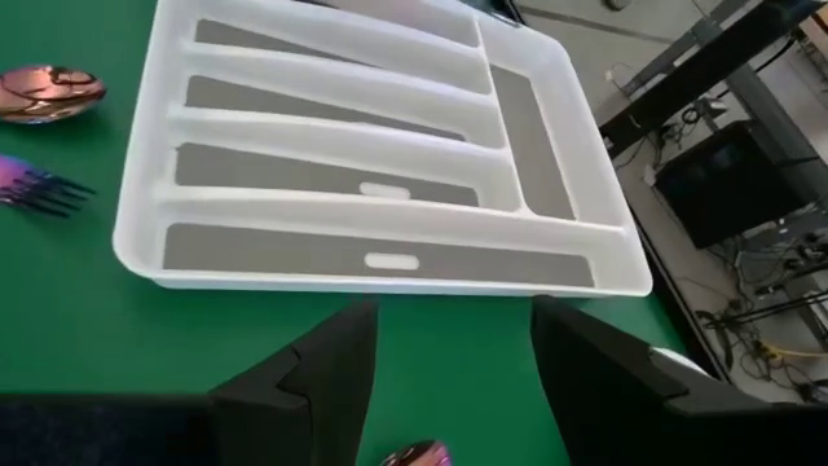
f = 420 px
- To tow the spoon at (47, 89) closer to the centre of the photo, which side of it should the rope be tied to, left or right?
A: left B: right
- B: right
- Splitting the photo into two halves along a vertical line through the gripper, is the fork at (38, 181) missing from the right or left part?
A: left B: right
- B: right
- If the photo is rotated 90 degrees clockwise, which ends up farther right: the fork at (38, 181) or the spoon at (47, 89)?
A: the fork B: the spoon
- B: the spoon
- After spinning the image a half circle, would the fork at (38, 181) lie left or right of centre?
A: left B: right
- B: right
- If you scatter-plot the objects' pixel coordinates on matplotlib's default y-up axes without inverting them, which of the spoon at (47, 89) or the fork at (38, 181) is plotted higher?
A: the fork B: the spoon
- A: the fork
